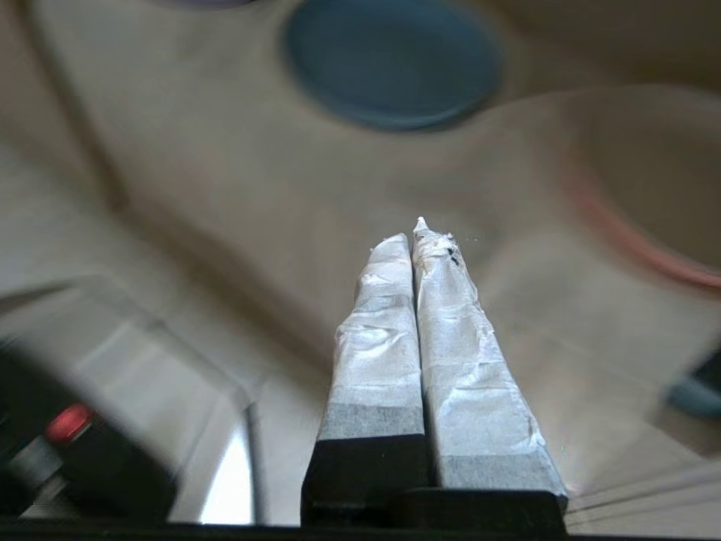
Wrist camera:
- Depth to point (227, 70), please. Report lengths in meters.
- About 0.443 meters from the camera.
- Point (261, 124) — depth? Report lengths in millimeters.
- I'd say 424 millimeters.
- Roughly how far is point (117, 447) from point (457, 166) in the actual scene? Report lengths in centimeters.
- Close to 42.1 centimeters.
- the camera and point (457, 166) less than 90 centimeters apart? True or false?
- true
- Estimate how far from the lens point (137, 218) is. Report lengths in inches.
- That's 31.5 inches.
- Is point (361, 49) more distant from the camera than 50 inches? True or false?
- false
